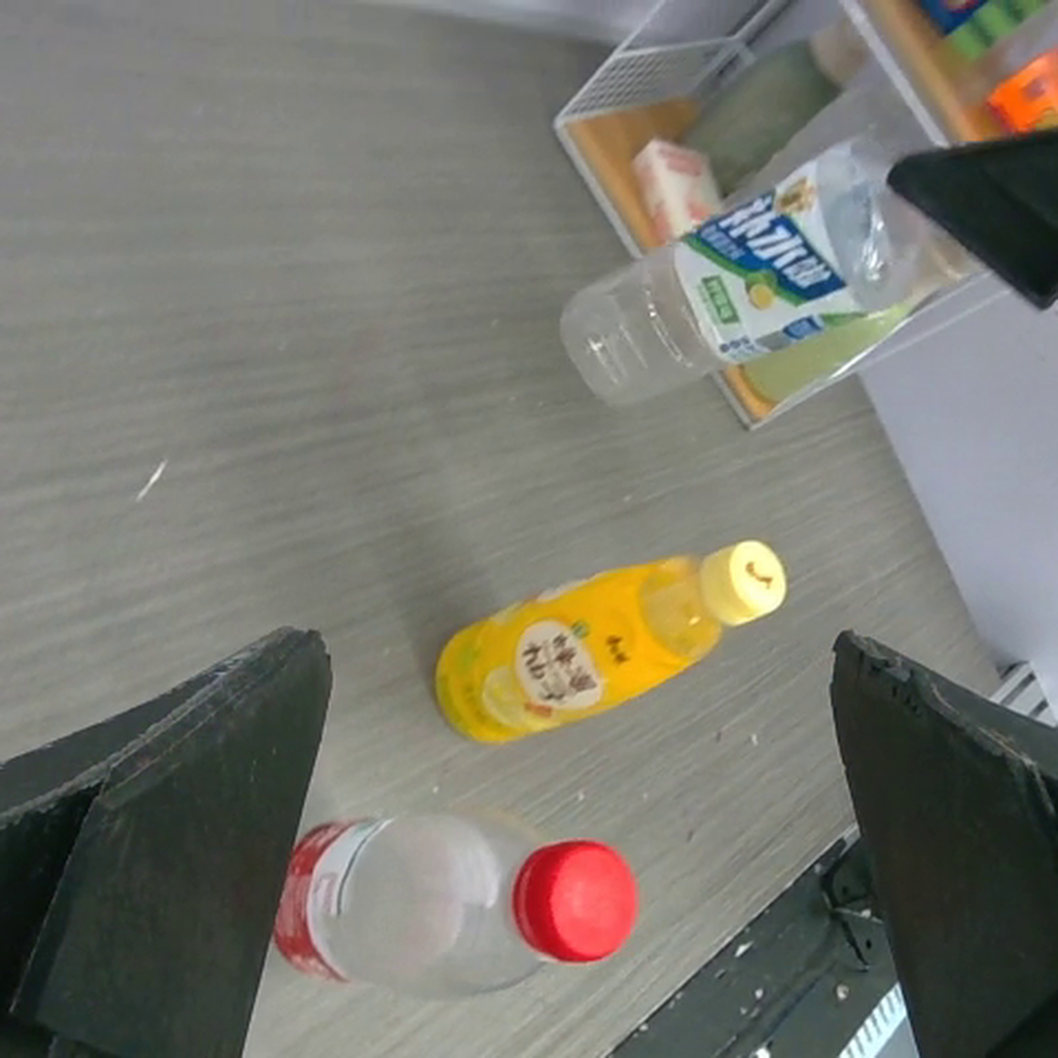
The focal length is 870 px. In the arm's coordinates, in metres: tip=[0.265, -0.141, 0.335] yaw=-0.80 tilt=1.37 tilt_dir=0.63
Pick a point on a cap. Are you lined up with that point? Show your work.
Cap: at (578, 891)
Where the gripper would land if it went straight down: (178, 829)
Offset right in the picture ≈ 0.063 m
Offset up in the picture ≈ -0.034 m
Picture right, in the arm's axes = (cos(yaw), sin(yaw)) = (cos(-0.80), sin(-0.80)) = (0.697, -0.717)
Picture up, in the arm's axes = (-sin(yaw), cos(yaw)) = (0.717, 0.697)
Move = offset right · picture right + offset up · picture up = 0.063 · (0.697, -0.717) + (-0.034) · (0.717, 0.697) = (0.020, -0.069) m
Goal = tip + move = (0.265, -0.141) + (0.020, -0.069) = (0.285, -0.210) m
Length of the move = √(0.020² + (-0.069)²) = 0.072 m
Lined up (within 0.02 m)? 0.072 ≥ 0.02, so no
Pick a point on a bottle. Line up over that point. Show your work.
Bottle: at (574, 651)
Where the gripper would land if it went straight down: (178, 829)
Offset right in the picture ≈ 0.126 m
Offset up in the picture ≈ 0.073 m
Picture right, in the arm's axes = (cos(yaw), sin(yaw)) = (cos(-0.80), sin(-0.80)) = (0.697, -0.717)
Picture up, in the arm's axes = (-sin(yaw), cos(yaw)) = (0.717, 0.697)
Move = offset right · picture right + offset up · picture up = 0.126 · (0.697, -0.717) + 0.073 · (0.717, 0.697) = (0.140, -0.039) m
Goal = tip + move = (0.265, -0.141) + (0.140, -0.039) = (0.405, -0.180) m
Length of the move = √(0.140² + (-0.039)²) = 0.145 m
Lined up before moving (within 0.02 m)? 0.145 ≥ 0.02, so no
